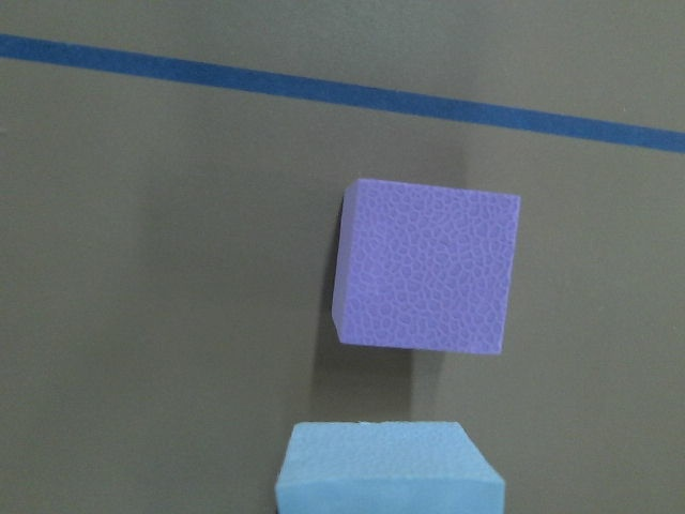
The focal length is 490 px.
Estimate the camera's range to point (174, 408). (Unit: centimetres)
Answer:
23.7 centimetres
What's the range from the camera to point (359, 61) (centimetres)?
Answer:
23.1 centimetres
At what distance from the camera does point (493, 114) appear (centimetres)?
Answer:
23.9 centimetres
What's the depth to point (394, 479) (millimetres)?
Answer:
131 millimetres
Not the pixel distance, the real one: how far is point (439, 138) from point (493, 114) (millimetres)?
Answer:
29 millimetres
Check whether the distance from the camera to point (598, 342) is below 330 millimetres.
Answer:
yes
